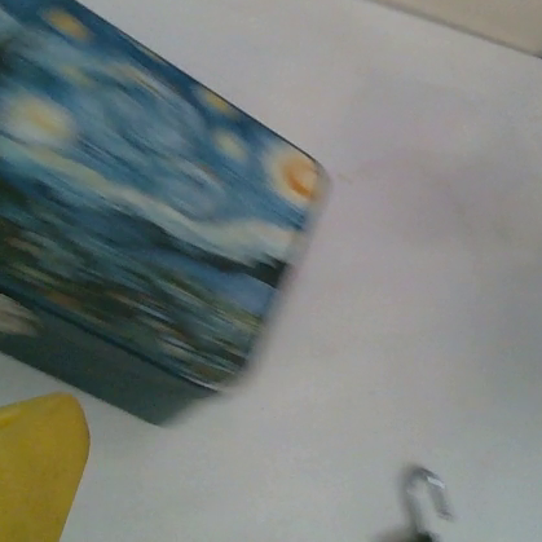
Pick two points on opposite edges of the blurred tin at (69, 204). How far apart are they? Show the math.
Physical span: about 14.1 cm
Edge pixels: (0, 351), (144, 47)
Span in the image = sqrt((144 - 0)^2 + (351 - 47)^2) = 336 px
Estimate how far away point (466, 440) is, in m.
0.316
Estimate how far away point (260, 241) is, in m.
0.215
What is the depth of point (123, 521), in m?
0.204
